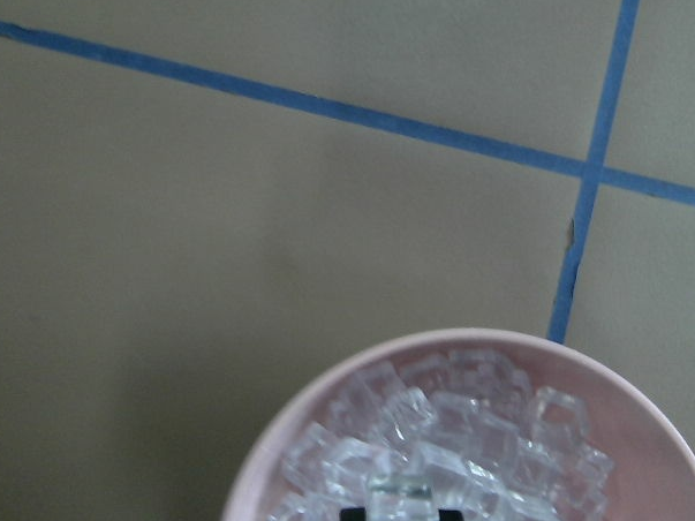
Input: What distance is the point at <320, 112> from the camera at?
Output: 12.1 inches.
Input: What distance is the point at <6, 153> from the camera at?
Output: 12.1 inches.
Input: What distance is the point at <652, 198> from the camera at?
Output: 12.0 inches.
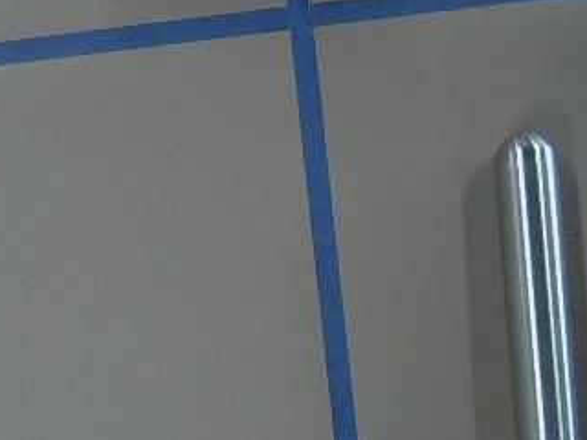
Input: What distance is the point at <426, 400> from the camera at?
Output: 14.0 inches.
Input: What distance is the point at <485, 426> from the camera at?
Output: 13.9 inches.
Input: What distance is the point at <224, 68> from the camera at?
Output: 14.4 inches.
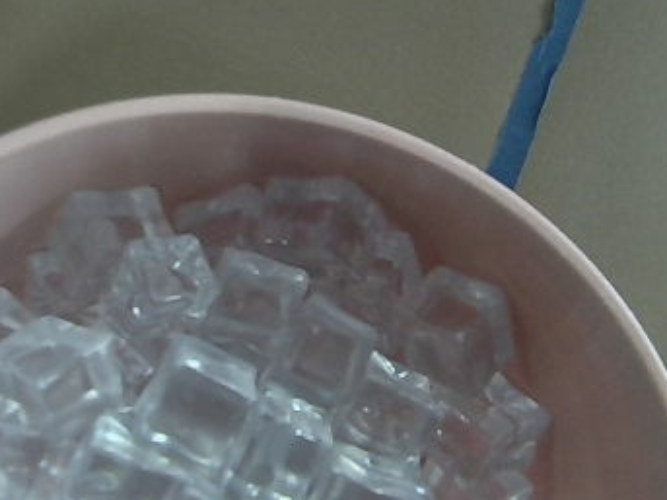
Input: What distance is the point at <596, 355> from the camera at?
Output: 7.9 inches.
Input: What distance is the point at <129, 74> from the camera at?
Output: 10.4 inches.
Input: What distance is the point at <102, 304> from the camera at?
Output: 8.7 inches.
